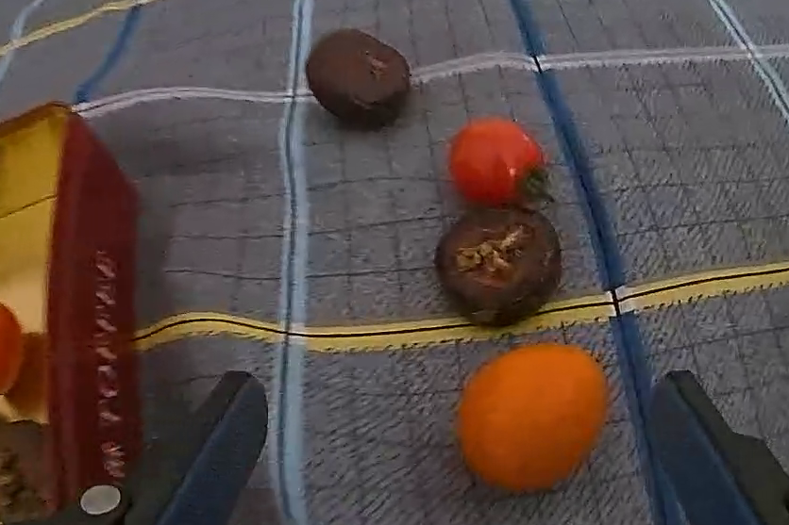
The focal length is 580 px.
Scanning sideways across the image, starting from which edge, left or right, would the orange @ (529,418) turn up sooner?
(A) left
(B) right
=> (B) right
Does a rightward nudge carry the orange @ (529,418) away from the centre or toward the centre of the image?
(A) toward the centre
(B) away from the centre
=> (B) away from the centre
